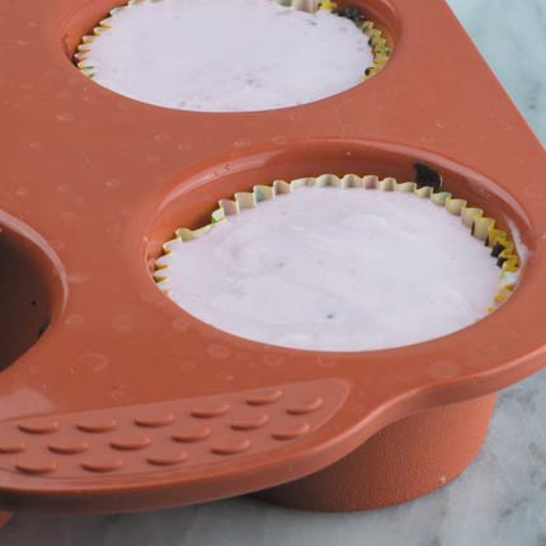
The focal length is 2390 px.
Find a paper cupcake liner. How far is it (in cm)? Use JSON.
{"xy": [375, 183], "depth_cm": 47.3}
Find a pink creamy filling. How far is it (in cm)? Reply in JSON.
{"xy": [335, 271], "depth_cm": 44.9}
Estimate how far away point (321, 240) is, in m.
0.46
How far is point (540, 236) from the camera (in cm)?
44.2
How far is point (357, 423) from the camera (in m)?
0.40
